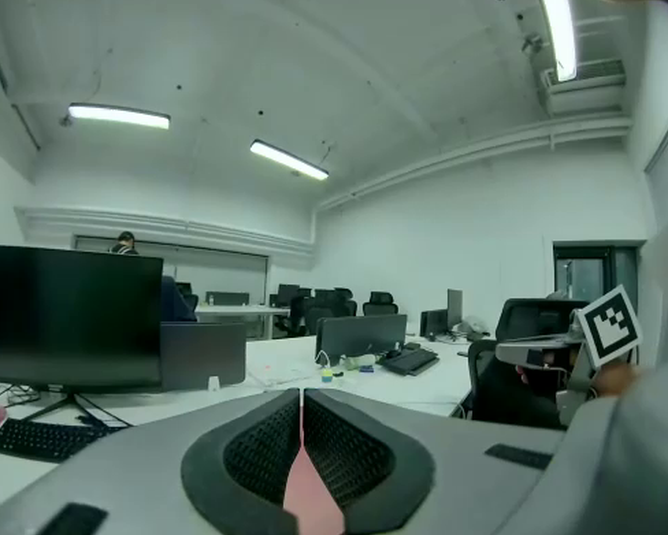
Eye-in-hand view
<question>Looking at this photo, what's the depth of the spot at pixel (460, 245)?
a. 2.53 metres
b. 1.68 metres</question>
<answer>a</answer>
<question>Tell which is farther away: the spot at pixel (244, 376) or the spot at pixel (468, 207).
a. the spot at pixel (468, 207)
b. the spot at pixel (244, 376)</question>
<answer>a</answer>
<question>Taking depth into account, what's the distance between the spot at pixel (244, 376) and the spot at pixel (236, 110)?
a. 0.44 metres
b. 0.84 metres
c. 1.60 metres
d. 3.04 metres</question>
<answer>d</answer>
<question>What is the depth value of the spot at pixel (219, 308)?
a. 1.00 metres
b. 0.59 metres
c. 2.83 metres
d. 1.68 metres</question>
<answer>c</answer>
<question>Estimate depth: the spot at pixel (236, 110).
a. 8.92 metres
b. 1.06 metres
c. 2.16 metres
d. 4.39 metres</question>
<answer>c</answer>
